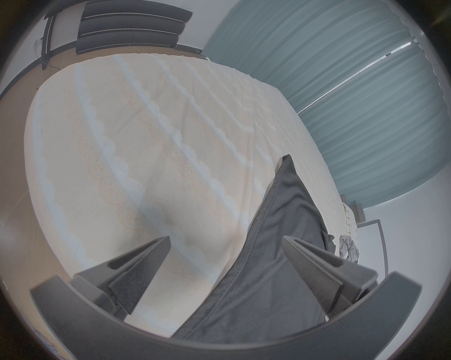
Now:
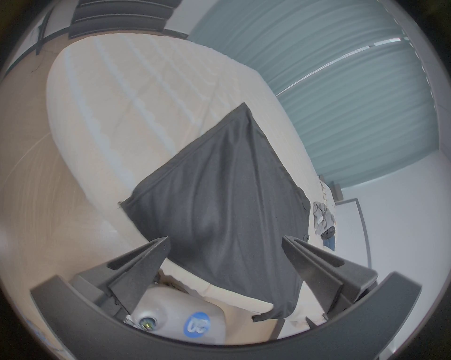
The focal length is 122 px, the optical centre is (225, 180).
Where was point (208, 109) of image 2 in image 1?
[251, 181]
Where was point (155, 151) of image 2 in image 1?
[196, 289]
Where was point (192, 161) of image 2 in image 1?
[241, 285]
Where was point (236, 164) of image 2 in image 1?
[283, 255]
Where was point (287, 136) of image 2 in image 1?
[317, 168]
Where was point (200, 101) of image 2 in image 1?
[241, 170]
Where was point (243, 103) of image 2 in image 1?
[284, 151]
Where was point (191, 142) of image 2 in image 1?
[238, 257]
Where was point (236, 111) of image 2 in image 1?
[281, 171]
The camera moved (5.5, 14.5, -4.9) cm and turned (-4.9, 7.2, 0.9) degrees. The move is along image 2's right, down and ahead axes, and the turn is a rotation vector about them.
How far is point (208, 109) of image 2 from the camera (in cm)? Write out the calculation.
In image 1: (251, 181)
Lens distortion: too large to triangulate
Estimated depth ≈ 24.7 cm
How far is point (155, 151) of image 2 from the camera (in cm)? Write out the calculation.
In image 1: (196, 289)
Lens distortion: too large to triangulate
Estimated depth ≈ 15.2 cm
